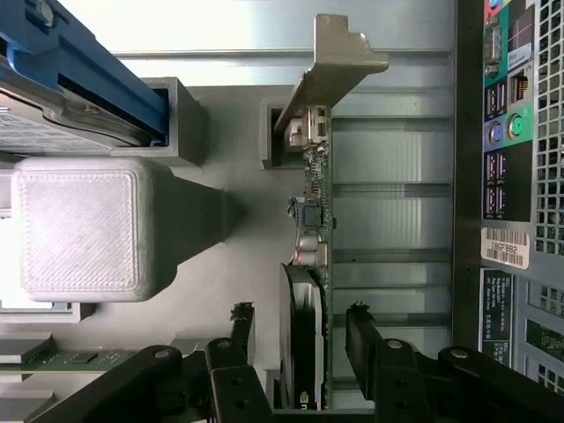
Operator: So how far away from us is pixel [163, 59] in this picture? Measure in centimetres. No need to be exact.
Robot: 21 centimetres
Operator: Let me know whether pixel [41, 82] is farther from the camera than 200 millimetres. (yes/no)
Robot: no
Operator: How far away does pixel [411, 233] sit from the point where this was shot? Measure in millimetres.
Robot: 209 millimetres
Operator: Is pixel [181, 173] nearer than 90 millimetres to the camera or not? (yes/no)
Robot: no
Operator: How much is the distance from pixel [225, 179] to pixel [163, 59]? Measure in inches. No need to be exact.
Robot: 3 inches
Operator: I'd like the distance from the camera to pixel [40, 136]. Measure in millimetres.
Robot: 137 millimetres
